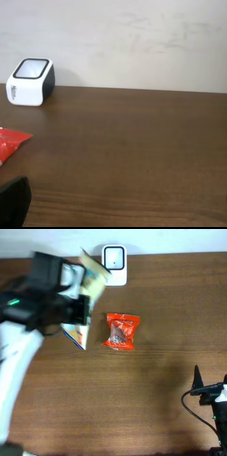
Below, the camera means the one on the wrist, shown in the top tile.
> The scanner at (x=30, y=82): how wide? Give it in centimeters.
~11.5 cm.
> How far from the camera would you say the scanner at (x=30, y=82) is? Give it in centimeters.
~48.9 cm.
